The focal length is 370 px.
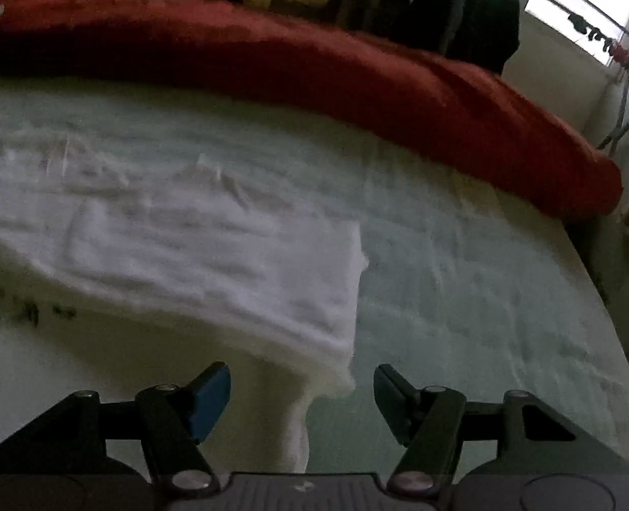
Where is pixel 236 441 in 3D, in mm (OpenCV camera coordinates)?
(-37, 89, 162)

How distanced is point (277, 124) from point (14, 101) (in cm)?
41.7

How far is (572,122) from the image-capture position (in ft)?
5.919

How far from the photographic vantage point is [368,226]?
349mm

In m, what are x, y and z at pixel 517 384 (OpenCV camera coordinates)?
(0.160, 0.098, 0.251)

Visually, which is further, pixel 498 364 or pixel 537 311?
pixel 537 311

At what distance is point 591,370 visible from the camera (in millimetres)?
292

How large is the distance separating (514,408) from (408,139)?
1.713ft

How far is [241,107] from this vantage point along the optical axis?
500 mm

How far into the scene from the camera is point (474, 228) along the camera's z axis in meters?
0.418

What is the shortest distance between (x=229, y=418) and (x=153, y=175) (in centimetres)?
23.4

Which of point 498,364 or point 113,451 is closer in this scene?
point 113,451

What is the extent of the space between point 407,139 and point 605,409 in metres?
0.450

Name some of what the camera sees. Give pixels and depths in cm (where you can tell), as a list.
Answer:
- bed [494,321]: 30.0 cm
- rack [584,9]

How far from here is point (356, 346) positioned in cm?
23.5

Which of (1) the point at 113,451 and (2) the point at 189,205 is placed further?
(2) the point at 189,205

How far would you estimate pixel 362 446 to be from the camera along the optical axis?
0.617ft

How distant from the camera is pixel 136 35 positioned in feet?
1.577
